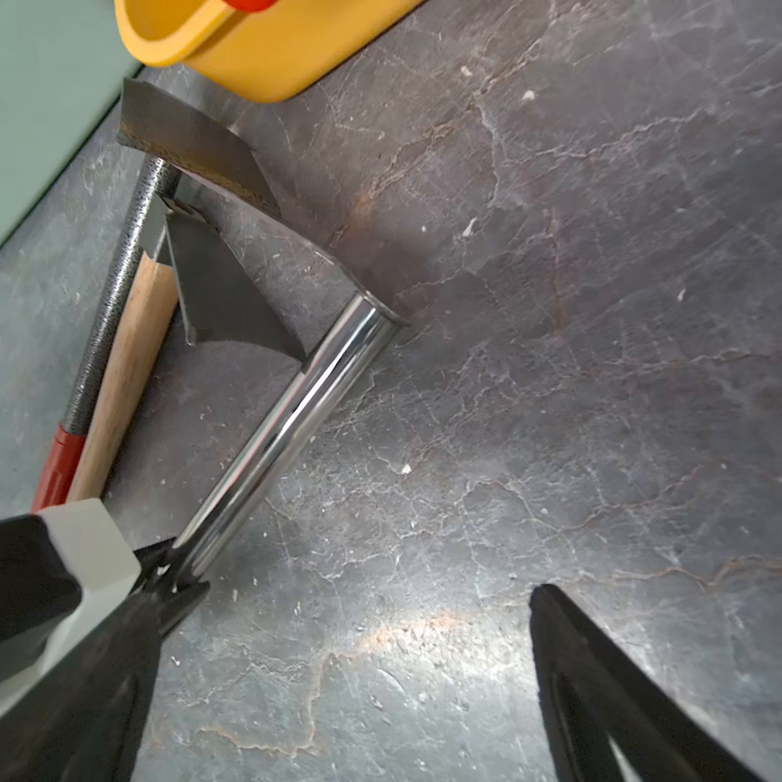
Input: How far left/right must the TCP travel to sit in line with the yellow box located at x=261, y=53 (centimetres)? Just the number. Use signs: + is right.
Output: -3
Input: In the gripper frame, what's the up/down move from the current aim to the yellow box located at x=261, y=53 (centimetres)? Just the number. Positive means down.
Output: -12
Input: How far should the end effector advance along its axis to be level with the yellow box located at x=261, y=53 (centimetres)? Just the number.
Output: 16
